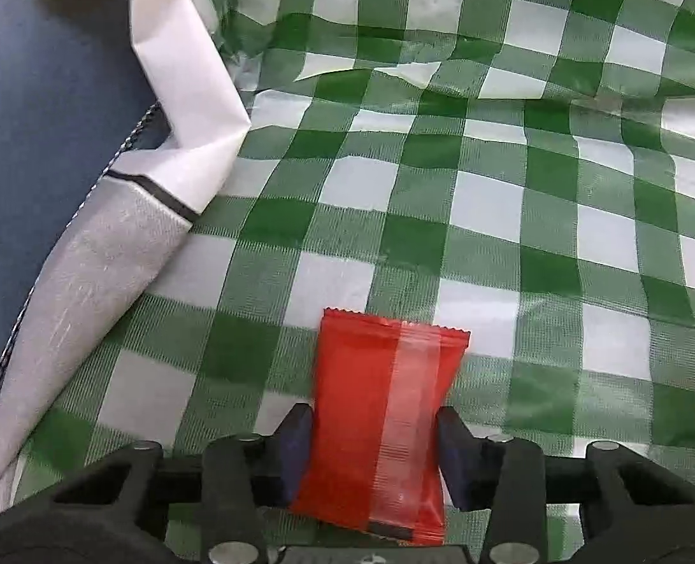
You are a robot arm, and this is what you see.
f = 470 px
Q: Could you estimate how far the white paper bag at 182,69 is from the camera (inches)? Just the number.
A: 6.5
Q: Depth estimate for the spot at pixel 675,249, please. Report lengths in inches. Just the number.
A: 7.8
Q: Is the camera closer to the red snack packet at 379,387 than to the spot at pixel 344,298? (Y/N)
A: Y
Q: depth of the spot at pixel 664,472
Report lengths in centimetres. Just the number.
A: 6.9
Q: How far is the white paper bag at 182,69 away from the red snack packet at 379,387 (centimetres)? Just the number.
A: 13.8
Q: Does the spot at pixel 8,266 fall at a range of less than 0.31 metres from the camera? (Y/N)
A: Y
